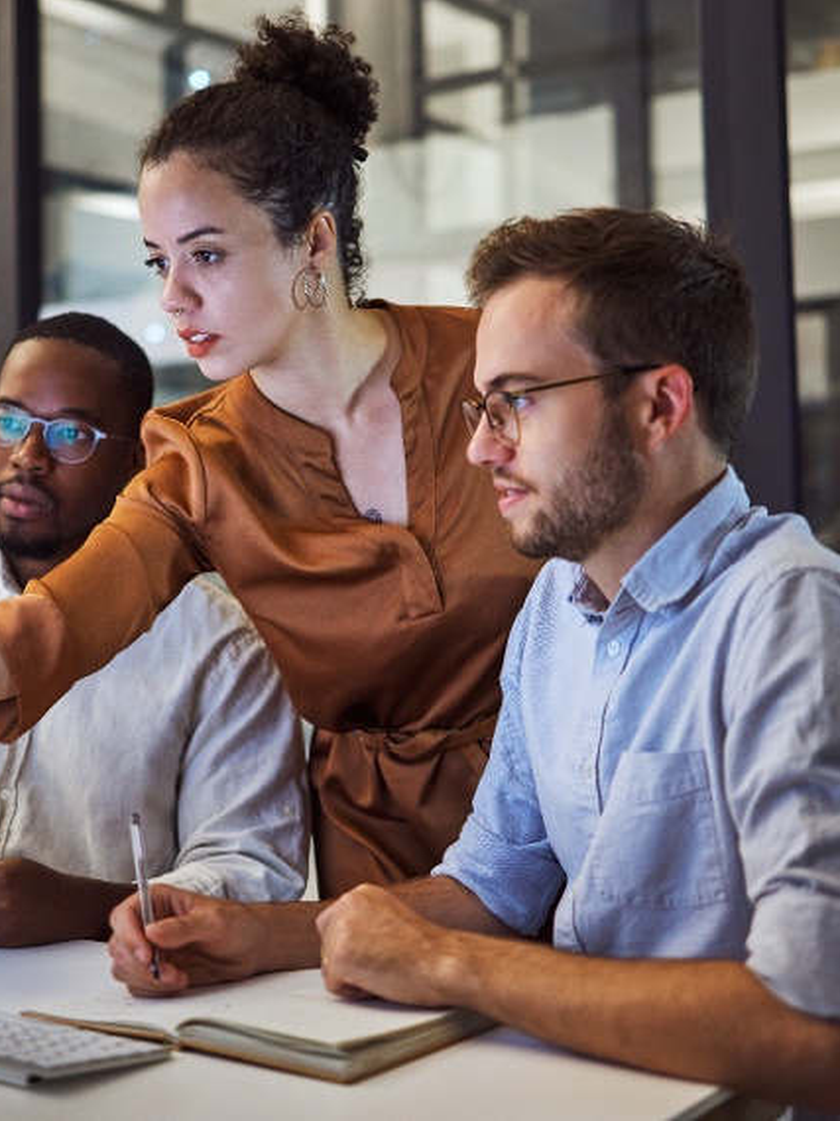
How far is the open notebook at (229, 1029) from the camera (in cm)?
121.4
